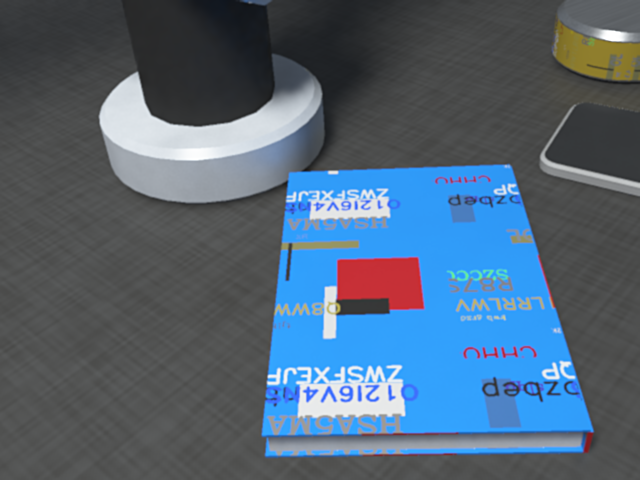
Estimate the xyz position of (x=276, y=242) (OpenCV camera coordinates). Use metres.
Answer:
(-0.022, 0.001, 0.388)

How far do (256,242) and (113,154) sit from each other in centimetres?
10.3

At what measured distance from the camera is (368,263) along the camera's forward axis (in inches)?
13.78

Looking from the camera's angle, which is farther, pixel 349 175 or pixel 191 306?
pixel 349 175

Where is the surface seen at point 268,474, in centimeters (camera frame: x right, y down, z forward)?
(-1.9, 8.6, 28.1)

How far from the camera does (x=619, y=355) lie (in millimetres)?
315

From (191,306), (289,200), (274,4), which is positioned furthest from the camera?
(274,4)

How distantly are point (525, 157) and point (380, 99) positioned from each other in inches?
4.33

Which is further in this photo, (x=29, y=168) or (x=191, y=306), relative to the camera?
(x=29, y=168)

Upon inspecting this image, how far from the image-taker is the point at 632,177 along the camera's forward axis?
1.311 feet

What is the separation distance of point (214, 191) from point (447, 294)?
0.14 m

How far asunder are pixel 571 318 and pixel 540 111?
183 millimetres

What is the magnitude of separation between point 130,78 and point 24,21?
23.7 cm

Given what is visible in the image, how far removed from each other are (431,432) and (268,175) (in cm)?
18.6

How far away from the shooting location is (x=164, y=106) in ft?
1.35

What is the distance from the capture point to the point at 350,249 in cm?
35.9

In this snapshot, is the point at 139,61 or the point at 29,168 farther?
the point at 29,168

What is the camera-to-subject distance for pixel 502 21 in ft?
1.92

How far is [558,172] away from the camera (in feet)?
1.36

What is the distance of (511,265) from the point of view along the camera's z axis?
1.126ft

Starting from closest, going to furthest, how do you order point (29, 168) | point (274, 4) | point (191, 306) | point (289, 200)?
point (191, 306) < point (289, 200) < point (29, 168) < point (274, 4)

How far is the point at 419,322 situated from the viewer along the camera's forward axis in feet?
1.04

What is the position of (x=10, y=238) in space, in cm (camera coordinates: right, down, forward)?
(-16.3, -0.1, 40.4)
